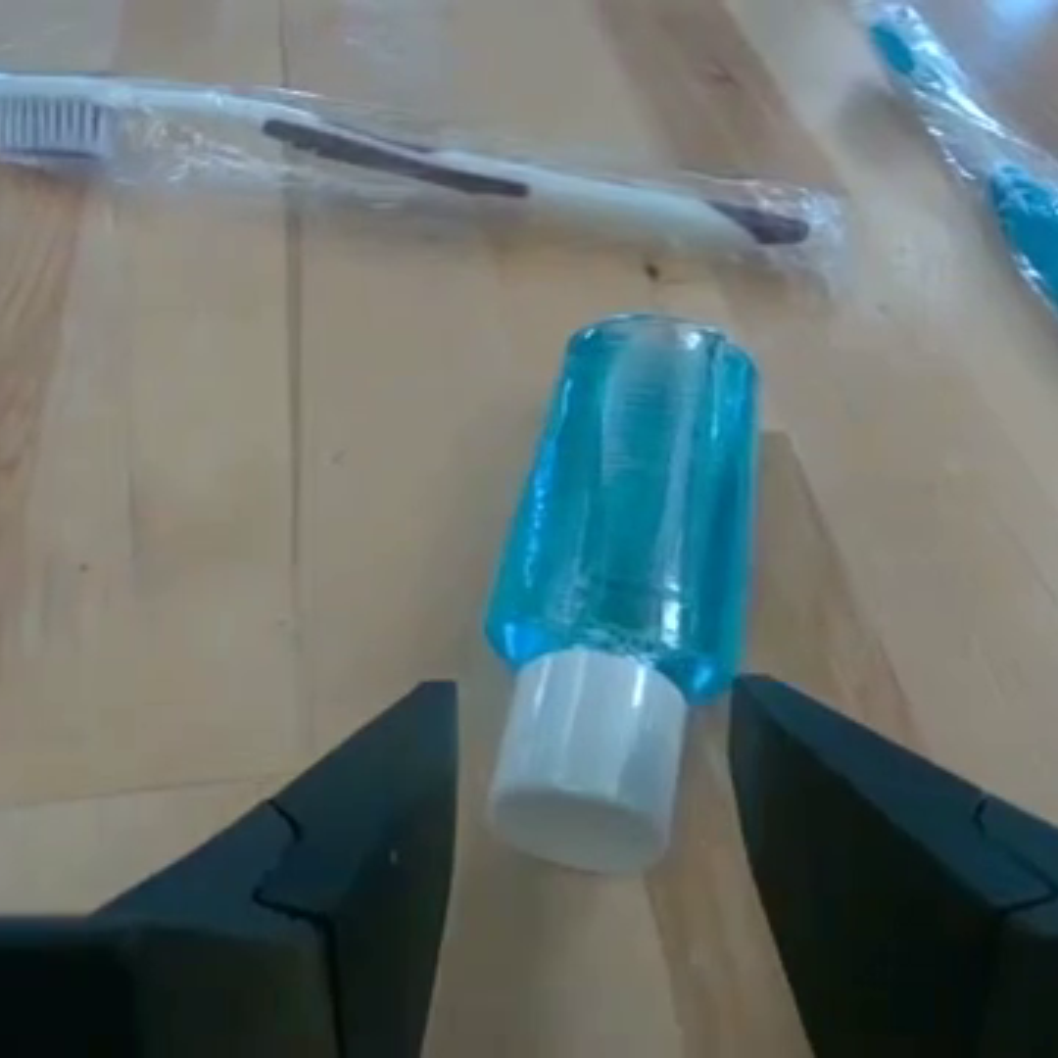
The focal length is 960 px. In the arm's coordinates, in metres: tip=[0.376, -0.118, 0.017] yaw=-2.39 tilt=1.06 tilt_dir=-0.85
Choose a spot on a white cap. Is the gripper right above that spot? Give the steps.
White cap: at (583, 771)
Where the gripper would land: (600, 726)
Error right in the picture ≈ -0.003 m
Error up in the picture ≈ -0.006 m
Picture right, in the arm's axes = (cos(yaw), sin(yaw)) = (cos(-2.39), sin(-2.39)) = (-0.731, -0.683)
Picture up, in the arm's axes = (-sin(yaw), cos(yaw)) = (0.683, -0.731)
Move = error right × picture right + error up × picture up = -0.003 × (-0.731, -0.683) + (-0.006) × (0.683, -0.731) = (-0.002, 0.006) m
Target = tip + move = (0.376, -0.118) + (-0.002, 0.006) = (0.374, -0.112) m
Distance to move = √((-0.002)² + 0.006²) = 0.006 m
Lined up (within 0.02 m)? 0.006 < 0.02, so yes
